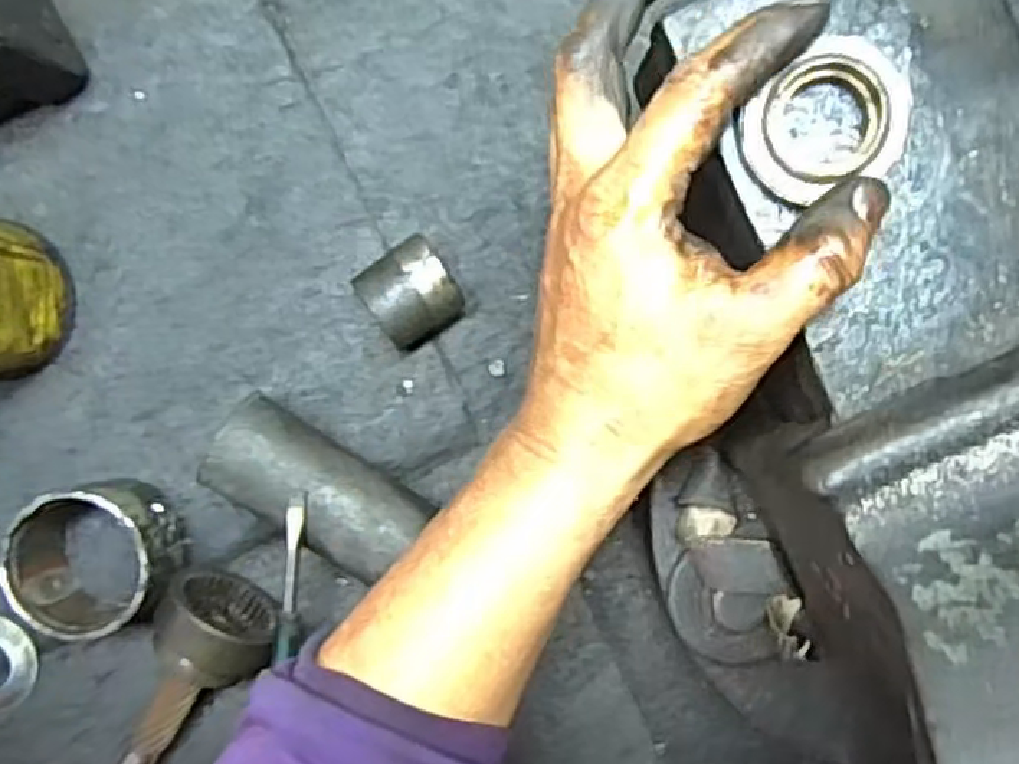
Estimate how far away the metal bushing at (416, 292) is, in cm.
45.5
